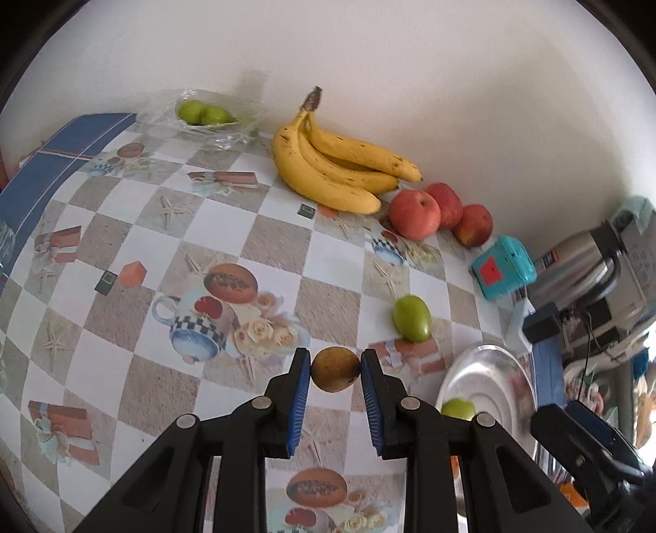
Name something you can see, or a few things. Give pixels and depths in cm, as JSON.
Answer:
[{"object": "small round brown fruit", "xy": [335, 369], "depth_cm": 11.9}]

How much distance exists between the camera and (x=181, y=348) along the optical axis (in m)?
0.183

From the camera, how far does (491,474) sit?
0.152 ft

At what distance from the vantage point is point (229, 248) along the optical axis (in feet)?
0.793

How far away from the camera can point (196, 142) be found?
0.998 feet

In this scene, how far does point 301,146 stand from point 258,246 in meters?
0.158

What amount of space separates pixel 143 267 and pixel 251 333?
0.131 m

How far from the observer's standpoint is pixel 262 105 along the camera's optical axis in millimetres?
321

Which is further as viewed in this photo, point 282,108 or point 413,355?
point 282,108

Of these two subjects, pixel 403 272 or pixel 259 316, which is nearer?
pixel 259 316

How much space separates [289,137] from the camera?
0.923 ft

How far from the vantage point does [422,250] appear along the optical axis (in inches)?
13.85

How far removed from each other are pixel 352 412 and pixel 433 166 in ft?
1.354

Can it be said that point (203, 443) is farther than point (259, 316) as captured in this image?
No

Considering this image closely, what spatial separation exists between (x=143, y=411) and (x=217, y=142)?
11.89 inches

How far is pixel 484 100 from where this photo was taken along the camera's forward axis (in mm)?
268

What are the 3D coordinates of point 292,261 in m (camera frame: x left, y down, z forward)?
(0.042, -0.028, 0.261)

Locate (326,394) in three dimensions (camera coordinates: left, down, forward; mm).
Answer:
(5, 94, 211)
